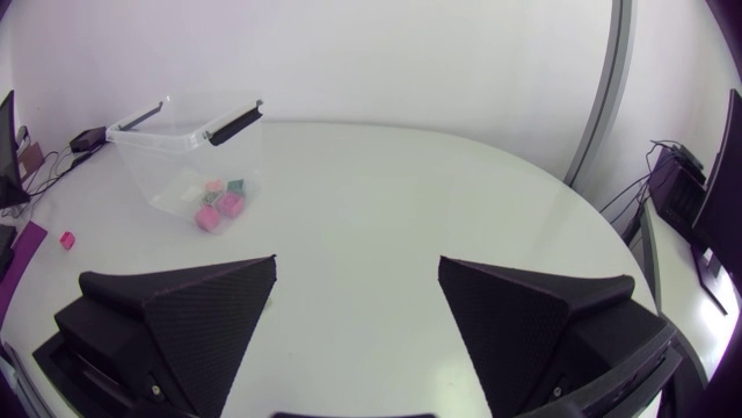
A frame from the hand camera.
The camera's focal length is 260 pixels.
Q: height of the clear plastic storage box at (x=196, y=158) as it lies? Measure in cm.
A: 17.8cm
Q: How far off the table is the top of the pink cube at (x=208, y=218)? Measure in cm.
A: 5.1cm
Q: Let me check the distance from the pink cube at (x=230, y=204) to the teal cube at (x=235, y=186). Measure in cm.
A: 3.1cm
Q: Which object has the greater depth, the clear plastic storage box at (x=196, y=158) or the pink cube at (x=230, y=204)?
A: The pink cube
